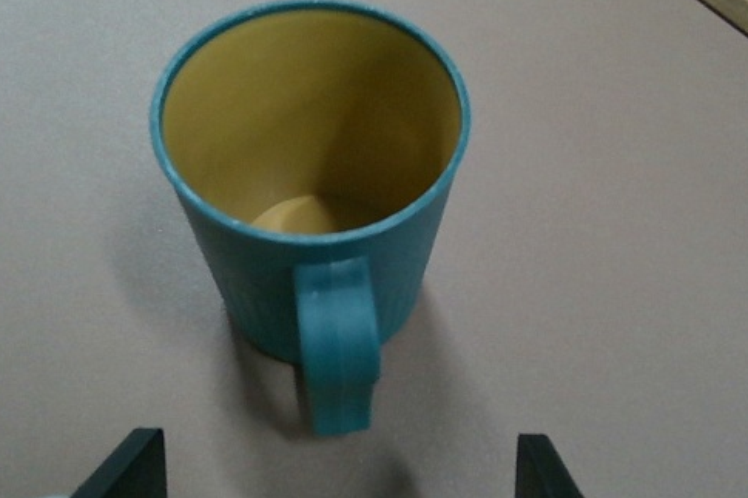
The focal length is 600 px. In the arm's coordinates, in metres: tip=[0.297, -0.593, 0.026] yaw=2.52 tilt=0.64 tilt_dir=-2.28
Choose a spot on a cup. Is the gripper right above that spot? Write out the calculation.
Cup: at (310, 117)
Where the gripper would land: (342, 486)
Error right in the picture ≈ -0.013 m
Error up in the picture ≈ 0.113 m
Picture right, in the arm's axes = (cos(yaw), sin(yaw)) = (cos(2.52), sin(2.52)) = (-0.813, 0.582)
Picture up, in the arm's axes = (-sin(yaw), cos(yaw)) = (-0.582, -0.813)
Move = error right × picture right + error up × picture up = -0.013 × (-0.813, 0.582) + 0.113 × (-0.582, -0.813) = (-0.055, -0.099) m
New position = tip + move = (0.297, -0.593) + (-0.055, -0.099) = (0.242, -0.692) m
Distance to move = √((-0.055)² + (-0.099)²) = 0.113 m
Lined up (within 0.02 m)? 0.113 ≥ 0.02, so no
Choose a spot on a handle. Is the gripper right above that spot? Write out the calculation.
Handle: at (335, 301)
Where the gripper would land: (342, 486)
Error right in the picture ≈ -0.001 m
Error up in the picture ≈ 0.026 m
Picture right, in the arm's axes = (cos(yaw), sin(yaw)) = (cos(2.52), sin(2.52)) = (-0.813, 0.582)
Picture up, in the arm's axes = (-sin(yaw), cos(yaw)) = (-0.582, -0.813)
Move = error right × picture right + error up × picture up = -0.001 × (-0.813, 0.582) + 0.026 × (-0.582, -0.813) = (-0.014, -0.022) m
New position = tip + move = (0.297, -0.593) + (-0.014, -0.022) = (0.283, -0.615) m
Distance to move = √((-0.014)² + (-0.022)²) = 0.026 m
Lined up (within 0.02 m)? 0.026 ≥ 0.02, so no
